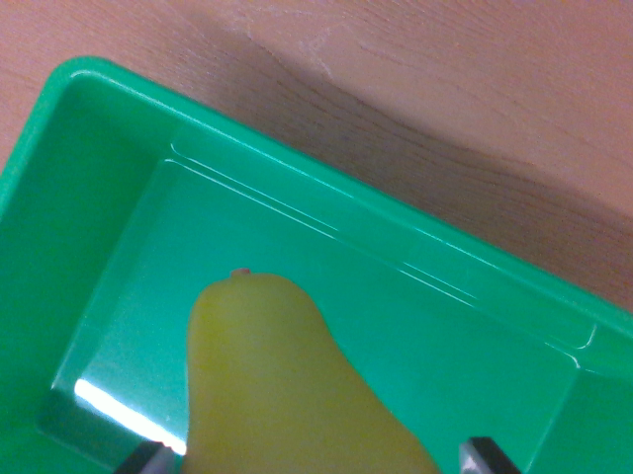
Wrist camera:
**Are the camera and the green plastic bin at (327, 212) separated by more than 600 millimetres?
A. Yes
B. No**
B.

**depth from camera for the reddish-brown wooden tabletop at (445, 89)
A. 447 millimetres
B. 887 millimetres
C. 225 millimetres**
A.

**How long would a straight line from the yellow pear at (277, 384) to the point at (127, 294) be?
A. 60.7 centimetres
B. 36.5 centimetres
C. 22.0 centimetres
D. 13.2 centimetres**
B.

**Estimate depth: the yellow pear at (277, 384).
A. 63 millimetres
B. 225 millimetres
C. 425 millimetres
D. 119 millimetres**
D.

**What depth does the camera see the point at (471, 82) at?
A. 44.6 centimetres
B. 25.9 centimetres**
A.

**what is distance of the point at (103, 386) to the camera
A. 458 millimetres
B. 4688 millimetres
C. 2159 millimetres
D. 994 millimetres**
A.

